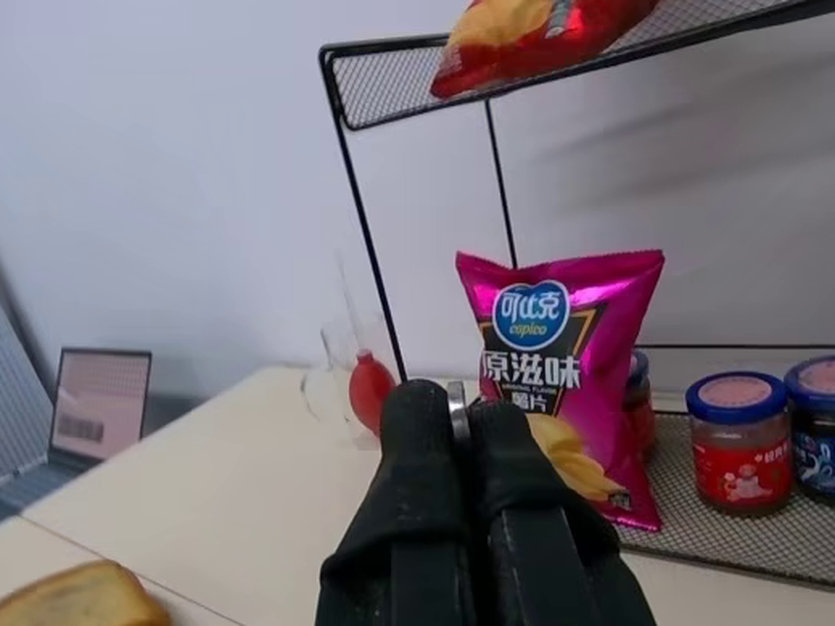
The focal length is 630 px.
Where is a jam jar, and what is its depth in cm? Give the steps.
Pixel: (739, 409)
Edges: (734, 371), (746, 516)
Span in the image = sqrt((746 - 734)**2 + (516 - 371)**2) = 145 px
Actual span ~ 10.0 cm
Depth = focal length * actual span / span in the image = 630 * 10.0 / 145 = 43.4 cm
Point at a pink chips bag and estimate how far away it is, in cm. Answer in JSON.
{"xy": [560, 322], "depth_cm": 42.2}
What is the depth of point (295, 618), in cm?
45.5
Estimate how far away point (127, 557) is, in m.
0.59
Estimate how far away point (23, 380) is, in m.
1.58
